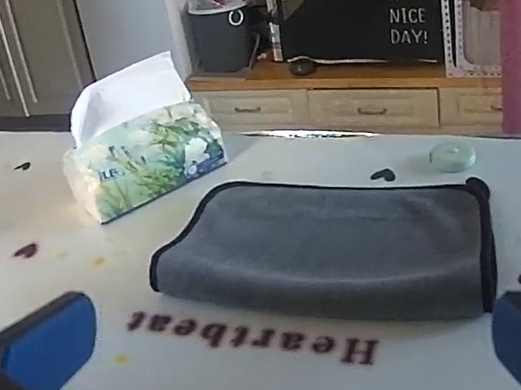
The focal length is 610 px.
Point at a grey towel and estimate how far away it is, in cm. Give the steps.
Location: (283, 249)
Edges: (155, 254), (494, 248)
Span in the image = sqrt((494 - 155)^2 + (254 - 248)^2) = 339 px
True span ≈ 30.0 cm
Depth = focal length * true span / span in the image = 610 * 30.0 / 339 = 54.0 cm
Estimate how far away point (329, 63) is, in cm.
230.5
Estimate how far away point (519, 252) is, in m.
0.529
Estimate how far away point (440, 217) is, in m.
0.576
